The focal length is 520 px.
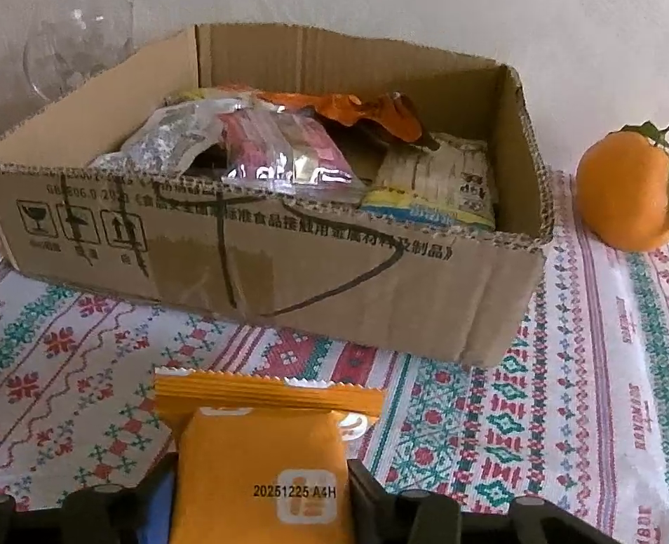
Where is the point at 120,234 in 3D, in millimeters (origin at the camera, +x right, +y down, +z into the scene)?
(-89, -17, 205)

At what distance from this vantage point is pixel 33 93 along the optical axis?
49.1 centimetres

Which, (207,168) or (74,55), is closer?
(207,168)

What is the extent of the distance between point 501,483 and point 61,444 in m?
0.168

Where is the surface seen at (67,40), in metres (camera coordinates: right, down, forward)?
(-0.226, -0.216, 0.387)

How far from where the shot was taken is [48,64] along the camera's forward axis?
465 millimetres

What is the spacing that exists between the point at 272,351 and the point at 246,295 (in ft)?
0.089

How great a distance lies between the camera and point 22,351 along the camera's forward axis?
0.202 metres

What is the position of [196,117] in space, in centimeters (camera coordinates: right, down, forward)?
(-8.6, -10.2, 31.9)

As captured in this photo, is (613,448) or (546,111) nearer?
(613,448)

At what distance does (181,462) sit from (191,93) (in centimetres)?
30.8

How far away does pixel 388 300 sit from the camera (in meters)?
0.196

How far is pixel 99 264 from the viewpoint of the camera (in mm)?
220

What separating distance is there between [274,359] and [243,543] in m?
0.115

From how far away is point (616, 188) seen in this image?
304mm

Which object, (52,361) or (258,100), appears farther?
(258,100)

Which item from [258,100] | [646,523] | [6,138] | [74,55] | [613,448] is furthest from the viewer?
[74,55]

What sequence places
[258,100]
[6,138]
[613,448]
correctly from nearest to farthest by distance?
[613,448], [6,138], [258,100]

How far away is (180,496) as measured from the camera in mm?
110

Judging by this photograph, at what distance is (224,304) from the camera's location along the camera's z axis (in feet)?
0.713

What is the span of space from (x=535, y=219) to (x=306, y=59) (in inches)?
10.21

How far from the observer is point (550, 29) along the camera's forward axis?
0.338 metres

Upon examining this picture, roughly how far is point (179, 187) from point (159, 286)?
5.6cm
